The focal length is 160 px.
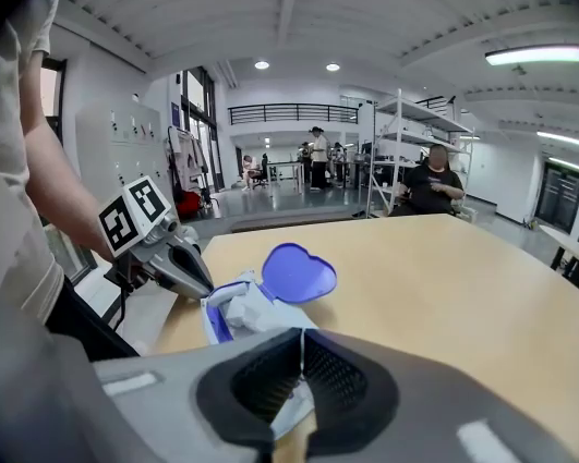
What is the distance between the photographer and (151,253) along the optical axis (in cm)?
19.8

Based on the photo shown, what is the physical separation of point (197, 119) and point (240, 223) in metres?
4.270

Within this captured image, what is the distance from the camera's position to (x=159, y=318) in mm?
1111

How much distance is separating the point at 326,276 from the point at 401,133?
8.411ft

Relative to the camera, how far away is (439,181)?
1299 millimetres

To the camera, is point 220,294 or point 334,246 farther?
point 334,246

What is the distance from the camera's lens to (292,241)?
438 mm

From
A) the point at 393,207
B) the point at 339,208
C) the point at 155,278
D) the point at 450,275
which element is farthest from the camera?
the point at 339,208

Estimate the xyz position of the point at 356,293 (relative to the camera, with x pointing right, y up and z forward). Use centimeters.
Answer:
(10.6, -9.9, 23.9)

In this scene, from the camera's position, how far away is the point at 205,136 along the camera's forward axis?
4991 millimetres

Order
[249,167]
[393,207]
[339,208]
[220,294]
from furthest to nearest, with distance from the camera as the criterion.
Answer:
[249,167] → [339,208] → [393,207] → [220,294]

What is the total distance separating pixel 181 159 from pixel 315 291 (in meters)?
3.166

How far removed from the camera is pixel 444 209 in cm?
124.2

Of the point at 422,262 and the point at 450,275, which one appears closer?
the point at 450,275

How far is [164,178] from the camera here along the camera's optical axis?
173.9 cm

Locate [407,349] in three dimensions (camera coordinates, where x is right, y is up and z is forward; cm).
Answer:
(13.8, -13.7, 13.6)

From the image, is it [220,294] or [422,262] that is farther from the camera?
[422,262]

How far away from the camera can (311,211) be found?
279.4cm

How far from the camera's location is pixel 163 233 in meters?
0.222

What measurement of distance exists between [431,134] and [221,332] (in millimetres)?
3512

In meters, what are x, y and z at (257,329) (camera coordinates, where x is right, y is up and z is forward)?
(-0.033, -0.098, 0.147)

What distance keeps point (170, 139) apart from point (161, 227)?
9.588ft

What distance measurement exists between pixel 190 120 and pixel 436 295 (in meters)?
5.680
